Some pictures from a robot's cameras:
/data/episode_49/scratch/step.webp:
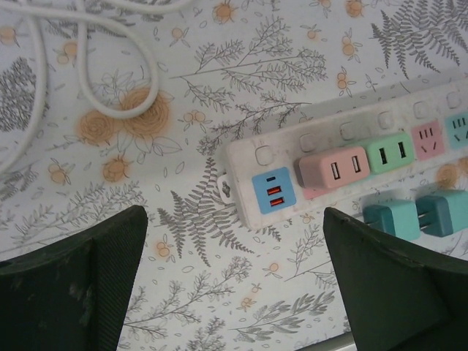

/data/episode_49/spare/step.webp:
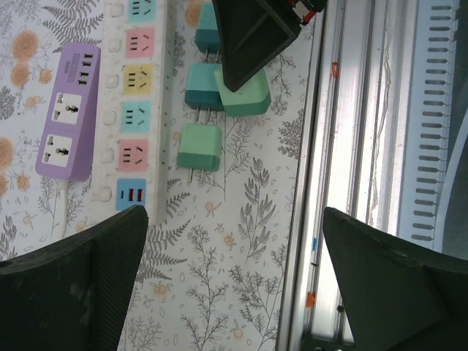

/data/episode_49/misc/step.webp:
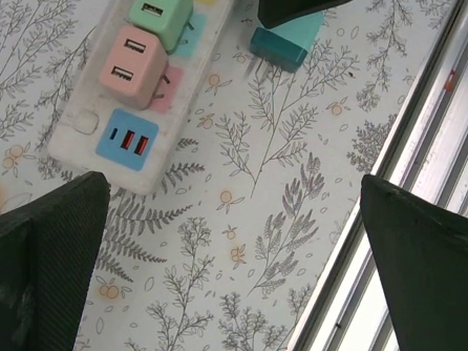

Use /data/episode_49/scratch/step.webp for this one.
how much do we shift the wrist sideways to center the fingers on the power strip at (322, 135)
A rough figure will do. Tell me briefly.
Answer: Approximately 8 cm to the right.
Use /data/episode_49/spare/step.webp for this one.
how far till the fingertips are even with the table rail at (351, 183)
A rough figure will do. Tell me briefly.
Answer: Approx. 10 cm.
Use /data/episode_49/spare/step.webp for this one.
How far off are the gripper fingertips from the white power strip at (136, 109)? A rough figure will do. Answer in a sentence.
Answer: It's 21 cm.
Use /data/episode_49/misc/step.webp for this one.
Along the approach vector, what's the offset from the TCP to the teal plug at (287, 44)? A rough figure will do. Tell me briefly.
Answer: 16 cm along the approach axis.
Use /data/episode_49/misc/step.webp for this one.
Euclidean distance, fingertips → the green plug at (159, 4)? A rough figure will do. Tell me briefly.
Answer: 14 cm, roughly.
